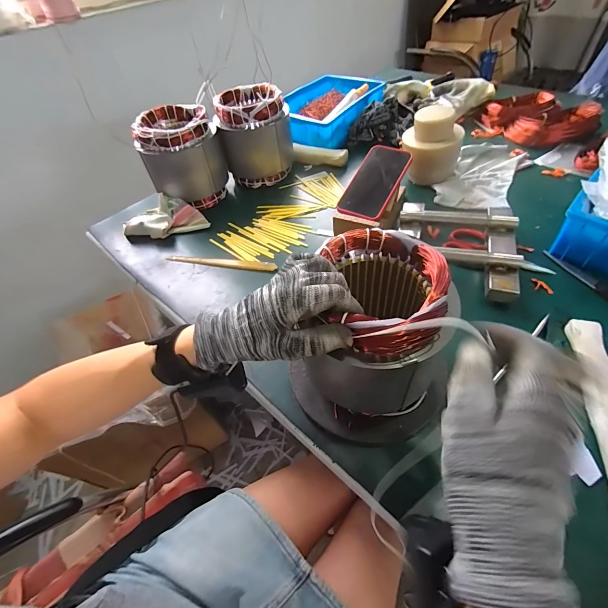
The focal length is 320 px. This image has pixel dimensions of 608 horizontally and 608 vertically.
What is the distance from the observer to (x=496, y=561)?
143 millimetres

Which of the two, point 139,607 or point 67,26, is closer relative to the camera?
point 139,607

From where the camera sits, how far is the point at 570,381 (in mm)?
195

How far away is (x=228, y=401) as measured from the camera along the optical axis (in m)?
1.11

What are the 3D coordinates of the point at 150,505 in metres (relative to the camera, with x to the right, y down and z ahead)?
(-0.261, 0.343, 0.543)

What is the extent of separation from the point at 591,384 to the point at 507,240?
245 mm

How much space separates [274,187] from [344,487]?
60.6 centimetres

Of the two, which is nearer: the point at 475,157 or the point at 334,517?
the point at 334,517

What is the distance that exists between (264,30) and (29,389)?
1442 millimetres

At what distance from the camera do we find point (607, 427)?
327 mm

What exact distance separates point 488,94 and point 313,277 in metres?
0.88

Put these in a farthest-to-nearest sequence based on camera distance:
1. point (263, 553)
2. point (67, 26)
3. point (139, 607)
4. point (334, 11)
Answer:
point (334, 11) > point (67, 26) > point (263, 553) > point (139, 607)

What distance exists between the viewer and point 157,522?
0.48m

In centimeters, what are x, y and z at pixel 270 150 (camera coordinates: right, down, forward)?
(-8.0, -36.2, 75.3)

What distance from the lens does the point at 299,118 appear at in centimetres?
73.1

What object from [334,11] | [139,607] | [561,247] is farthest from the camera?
[334,11]

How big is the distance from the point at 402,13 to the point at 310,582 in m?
1.98

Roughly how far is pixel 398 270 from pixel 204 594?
45.1 cm

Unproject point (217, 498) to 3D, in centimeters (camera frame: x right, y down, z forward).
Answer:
(-14.2, 31.8, 52.4)

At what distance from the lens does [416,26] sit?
4.891ft

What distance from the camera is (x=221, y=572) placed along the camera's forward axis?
408 mm

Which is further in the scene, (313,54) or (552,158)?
(313,54)

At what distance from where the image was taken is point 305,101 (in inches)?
33.76
